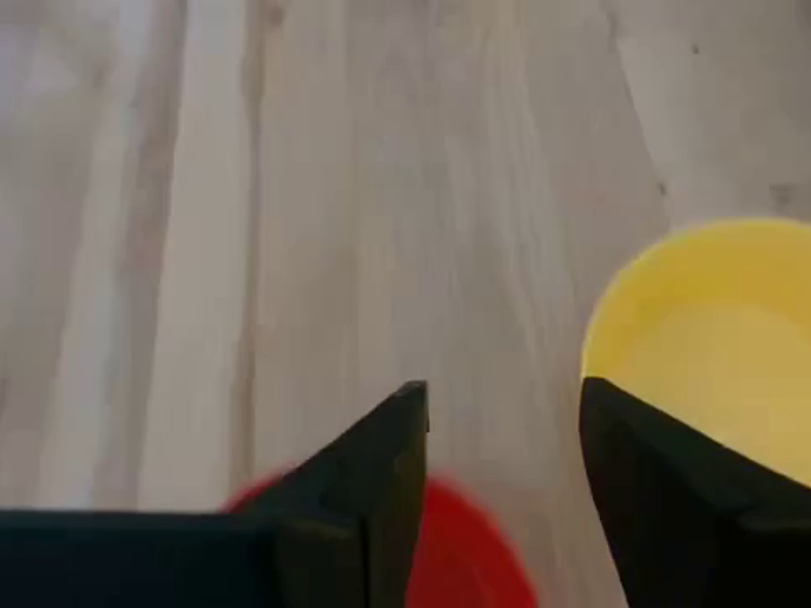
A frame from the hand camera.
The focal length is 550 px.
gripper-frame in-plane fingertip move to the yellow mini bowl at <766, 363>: Right: 0.105 m / down: 0.033 m
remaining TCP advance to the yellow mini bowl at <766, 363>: 0.082 m
